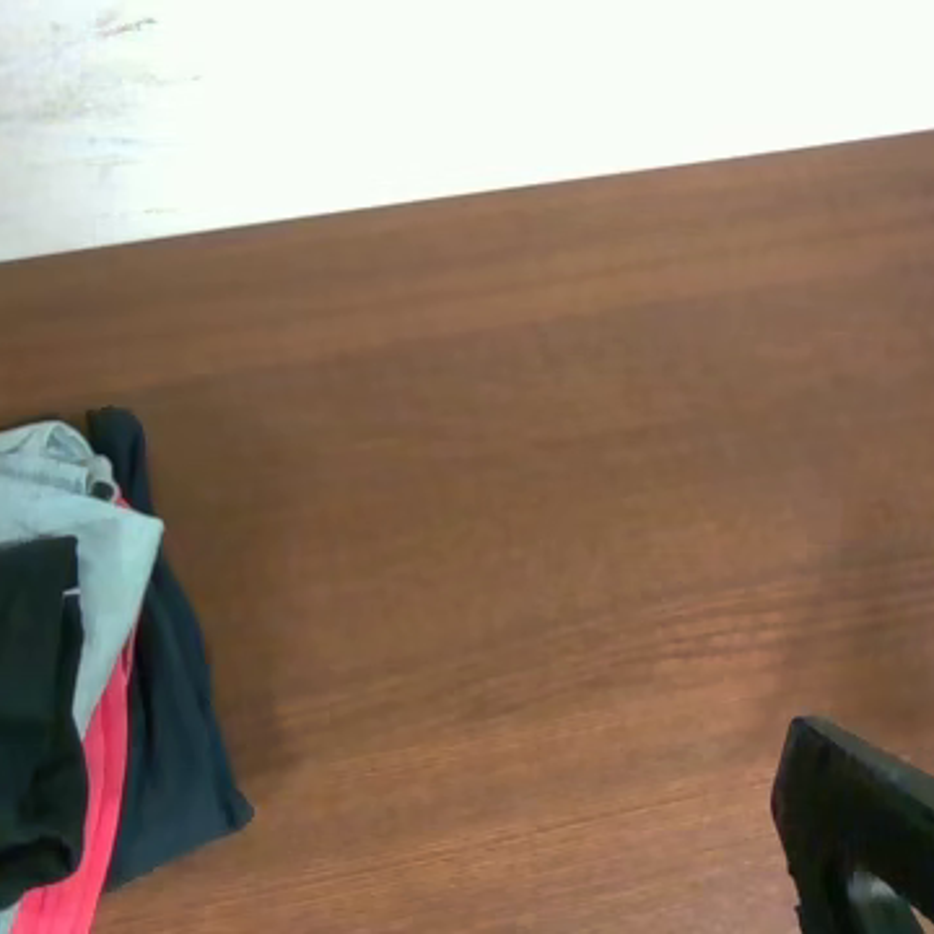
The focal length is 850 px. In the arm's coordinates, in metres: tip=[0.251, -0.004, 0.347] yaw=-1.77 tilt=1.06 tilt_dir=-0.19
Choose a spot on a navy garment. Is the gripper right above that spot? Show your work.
Navy garment: at (177, 727)
Going straight down, the gripper lands: below the picture
Offset right in the picture ≈ -0.096 m
Offset up in the picture ≈ 0.100 m
Picture right, in the arm's axes = (cos(yaw), sin(yaw)) = (cos(-1.77), sin(-1.77)) = (-0.198, -0.980)
Picture up, in the arm's axes = (-sin(yaw), cos(yaw)) = (0.980, -0.198)
Move = offset right × picture right + offset up × picture up = -0.096 × (-0.198, -0.980) + 0.100 × (0.980, -0.198) = (0.117, 0.074) m
Target = tip + move = (0.251, -0.004) + (0.117, 0.074) = (0.368, 0.070) m
Length of the move = √(0.117² + 0.074²) = 0.138 m
Lined up (within 0.02 m)? 0.138 ≥ 0.02, so no
